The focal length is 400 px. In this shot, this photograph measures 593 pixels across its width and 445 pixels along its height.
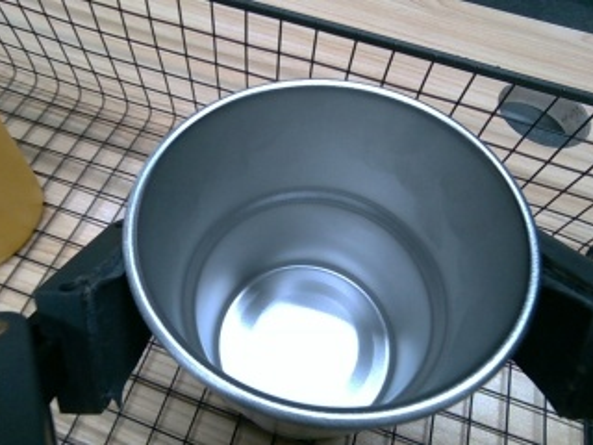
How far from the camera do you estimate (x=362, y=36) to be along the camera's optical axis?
132mm

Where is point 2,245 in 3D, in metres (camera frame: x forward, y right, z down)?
(0.150, -0.113, 0.009)

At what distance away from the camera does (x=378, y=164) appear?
0.094 m

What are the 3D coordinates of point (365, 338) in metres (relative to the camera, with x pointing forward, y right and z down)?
(0.115, 0.020, 0.033)

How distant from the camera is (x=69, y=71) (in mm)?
213

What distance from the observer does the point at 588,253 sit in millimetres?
180

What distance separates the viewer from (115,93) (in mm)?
207

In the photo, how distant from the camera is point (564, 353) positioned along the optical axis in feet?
0.226

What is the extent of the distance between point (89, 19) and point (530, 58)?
267 millimetres

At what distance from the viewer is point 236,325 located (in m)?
0.116

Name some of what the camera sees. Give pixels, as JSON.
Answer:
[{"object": "small round disc", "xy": [543, 115]}, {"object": "steel cup", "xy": [327, 251]}]

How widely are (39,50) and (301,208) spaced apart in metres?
0.204

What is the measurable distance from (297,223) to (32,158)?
0.483 ft

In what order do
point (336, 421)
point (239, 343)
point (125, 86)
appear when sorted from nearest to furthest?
point (336, 421) → point (239, 343) → point (125, 86)

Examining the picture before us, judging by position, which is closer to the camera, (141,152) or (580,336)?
(580,336)

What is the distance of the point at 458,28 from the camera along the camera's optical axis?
25.8cm

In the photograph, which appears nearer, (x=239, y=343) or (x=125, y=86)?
(x=239, y=343)

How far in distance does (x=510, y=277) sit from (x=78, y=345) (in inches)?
2.86
